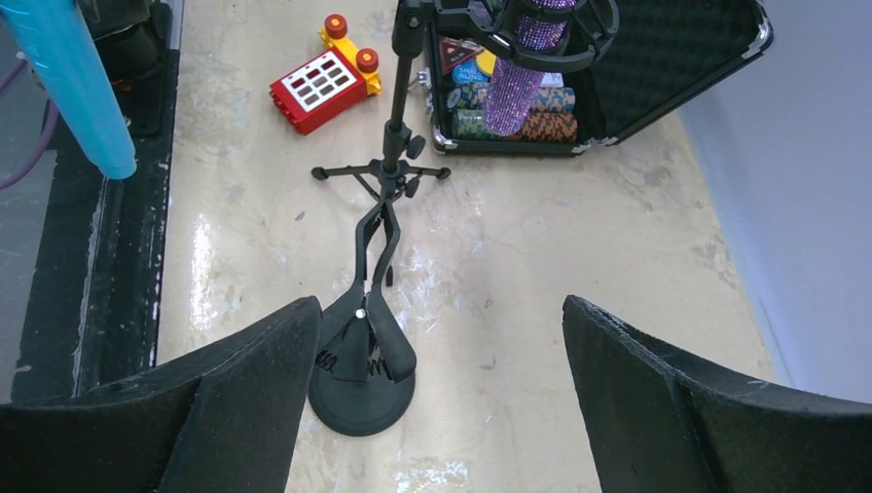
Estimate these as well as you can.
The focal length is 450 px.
Q: gripper has to go left to reach the tripod stand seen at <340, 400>? Write 1 for yes and 0 for no.
A: 1
Q: What's the camera's distance to the glittery purple microphone seen at <516, 81>?
A: 32.2 centimeters.
Q: am I lined up on the glittery purple microphone seen at <516, 81> to within 3 centimeters
Write 1 for yes and 0 for no.
A: 0
